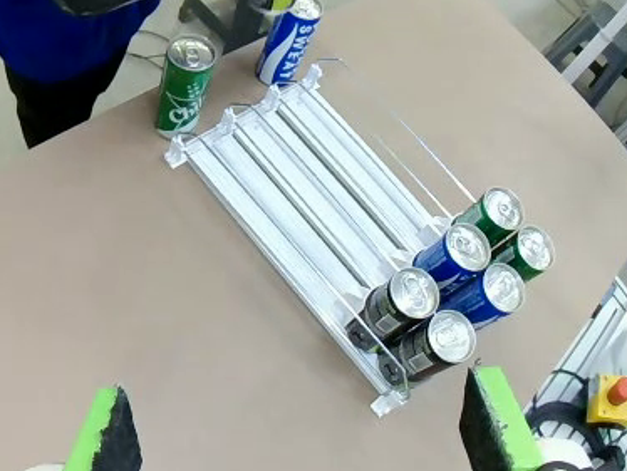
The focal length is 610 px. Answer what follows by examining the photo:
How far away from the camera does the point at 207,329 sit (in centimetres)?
61.5

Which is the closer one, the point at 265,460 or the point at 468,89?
the point at 265,460

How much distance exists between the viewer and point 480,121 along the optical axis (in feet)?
2.930

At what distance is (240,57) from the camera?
786 millimetres

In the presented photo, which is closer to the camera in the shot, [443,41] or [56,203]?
[56,203]

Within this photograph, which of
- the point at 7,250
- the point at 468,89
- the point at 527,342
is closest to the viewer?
the point at 7,250

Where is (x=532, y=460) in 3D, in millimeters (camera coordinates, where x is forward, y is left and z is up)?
(104, -41, -42)

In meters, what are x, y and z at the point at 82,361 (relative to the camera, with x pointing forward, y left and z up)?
(0.557, 0.223, -0.125)

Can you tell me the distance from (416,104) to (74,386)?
0.596 metres

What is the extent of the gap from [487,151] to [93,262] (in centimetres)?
57.2

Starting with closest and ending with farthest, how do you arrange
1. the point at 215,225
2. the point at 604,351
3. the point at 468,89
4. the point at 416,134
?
the point at 215,225
the point at 416,134
the point at 468,89
the point at 604,351

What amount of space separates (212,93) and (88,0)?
0.206m

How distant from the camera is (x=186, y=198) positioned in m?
0.669

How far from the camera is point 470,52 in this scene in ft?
3.157

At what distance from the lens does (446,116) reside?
2.853ft

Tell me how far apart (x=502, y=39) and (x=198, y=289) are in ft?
2.373

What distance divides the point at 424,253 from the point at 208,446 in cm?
29.5

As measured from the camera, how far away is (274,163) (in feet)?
2.371

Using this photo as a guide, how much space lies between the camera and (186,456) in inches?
21.76

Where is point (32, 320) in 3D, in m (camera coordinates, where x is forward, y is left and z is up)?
(0.555, 0.276, -0.087)

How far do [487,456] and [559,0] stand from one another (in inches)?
132.08

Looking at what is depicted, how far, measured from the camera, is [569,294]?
2.651ft

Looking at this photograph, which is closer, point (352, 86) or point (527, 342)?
point (527, 342)
